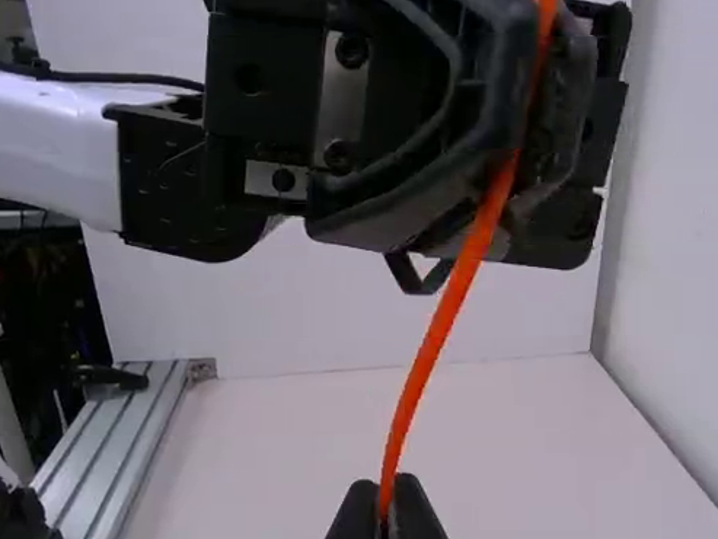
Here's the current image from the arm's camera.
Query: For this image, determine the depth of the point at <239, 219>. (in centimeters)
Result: It's 22.4 cm away.
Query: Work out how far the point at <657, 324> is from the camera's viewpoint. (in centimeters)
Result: Approximately 76.9 cm.
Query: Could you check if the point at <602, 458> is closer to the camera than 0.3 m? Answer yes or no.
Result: No.
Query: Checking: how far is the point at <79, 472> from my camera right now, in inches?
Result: Roughly 26.1 in.
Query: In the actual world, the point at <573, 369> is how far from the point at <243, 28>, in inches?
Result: Just about 34.4 in.
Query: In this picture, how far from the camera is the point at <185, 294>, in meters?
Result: Depth: 0.869 m.
